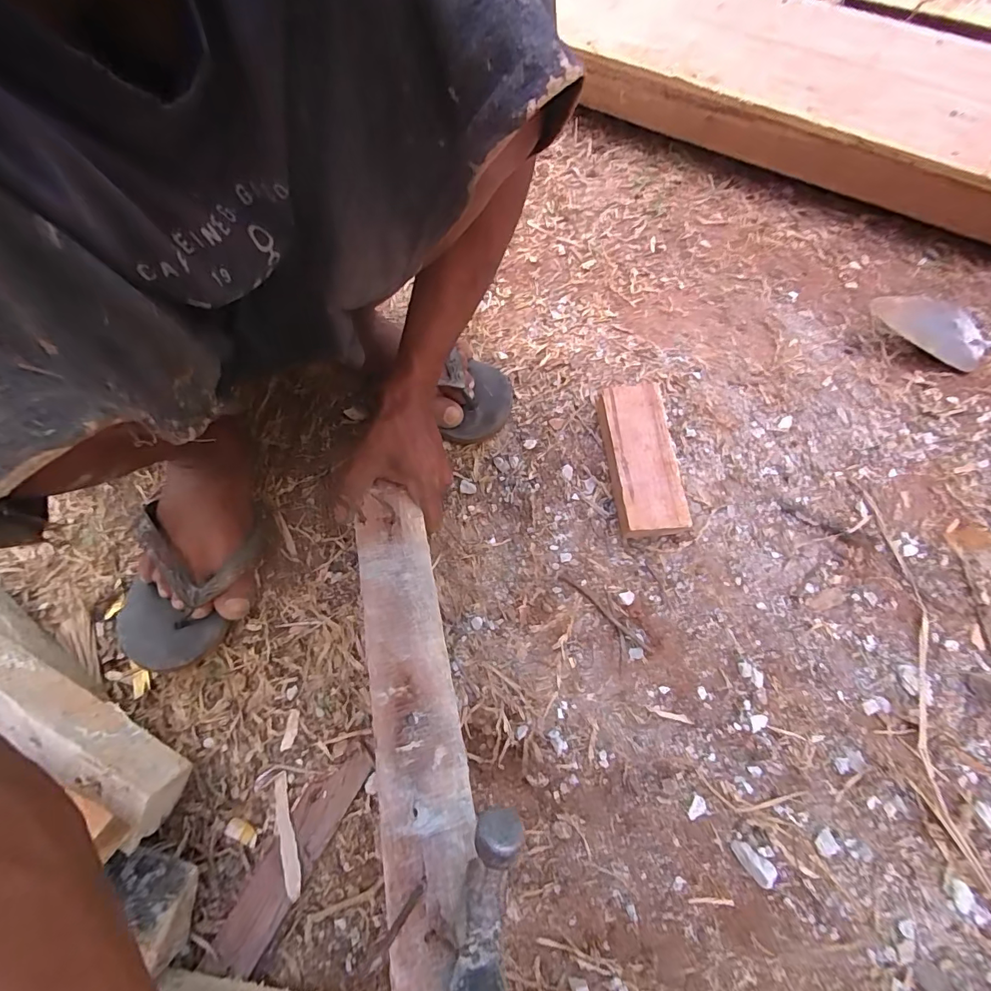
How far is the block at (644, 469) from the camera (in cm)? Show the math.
Edge pixels: (625, 384), (659, 535)
Actual size ≈ 15.4 cm
Size in pixels = √((659 - 625)² + (535 - 384)²) = 155 px
Focal length ≈ 440 px
Distance = focal length × actual size / size in pixels = 440 × 15.4 / 155 = 43.7 cm
